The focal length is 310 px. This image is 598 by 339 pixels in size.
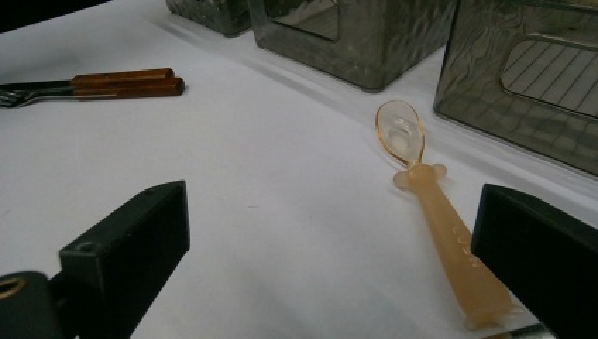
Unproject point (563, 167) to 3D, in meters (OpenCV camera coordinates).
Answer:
(0.143, -0.002, 0.163)

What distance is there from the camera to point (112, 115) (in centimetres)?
24.8

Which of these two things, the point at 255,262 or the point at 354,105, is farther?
the point at 354,105

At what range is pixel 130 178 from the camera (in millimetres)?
194

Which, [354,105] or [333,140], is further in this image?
[354,105]

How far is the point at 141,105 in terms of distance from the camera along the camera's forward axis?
0.25 m

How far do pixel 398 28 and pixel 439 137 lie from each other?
7.9cm

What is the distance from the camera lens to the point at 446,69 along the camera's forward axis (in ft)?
0.60

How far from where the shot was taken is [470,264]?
12.0cm

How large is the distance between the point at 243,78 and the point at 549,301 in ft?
0.81

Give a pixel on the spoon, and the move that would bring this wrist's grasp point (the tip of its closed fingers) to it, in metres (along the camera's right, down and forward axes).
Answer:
(440, 219), offset (0.056, 0.014, 0.027)

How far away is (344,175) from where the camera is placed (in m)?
0.18

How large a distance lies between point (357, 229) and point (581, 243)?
0.310 feet

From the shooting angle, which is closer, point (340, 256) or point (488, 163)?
point (340, 256)

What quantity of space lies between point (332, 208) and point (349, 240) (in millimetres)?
21

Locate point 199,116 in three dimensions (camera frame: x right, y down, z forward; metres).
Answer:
(-0.075, -0.041, 0.233)

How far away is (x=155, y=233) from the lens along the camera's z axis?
0.236ft

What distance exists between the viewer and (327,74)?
0.25 m
